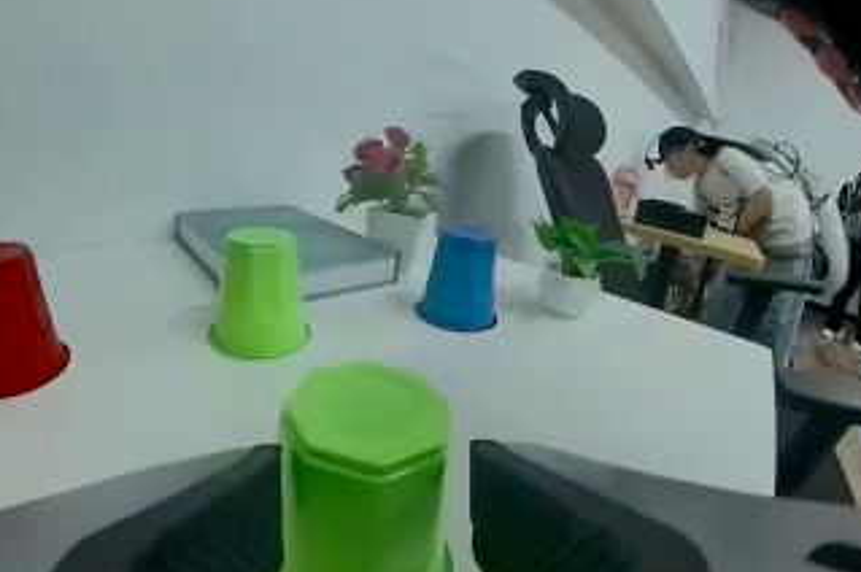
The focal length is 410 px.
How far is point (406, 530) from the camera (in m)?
0.090
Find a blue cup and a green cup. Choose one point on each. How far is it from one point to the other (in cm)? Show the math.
Blue cup: pixel (457, 300), depth: about 32.6 cm
Green cup: pixel (260, 319), depth: about 25.7 cm
Difference in the image plane: about 14.1 cm
Depth difference = 32.6 - 25.7 = 6.9 cm
Total distance = sqrt(difference in the image plane^2 + depth difference^2) = sqrt(14.1^2 + 6.9^2) = 15.7 cm
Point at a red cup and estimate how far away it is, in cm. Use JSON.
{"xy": [14, 352], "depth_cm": 18.2}
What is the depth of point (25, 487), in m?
0.132
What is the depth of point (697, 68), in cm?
191.1
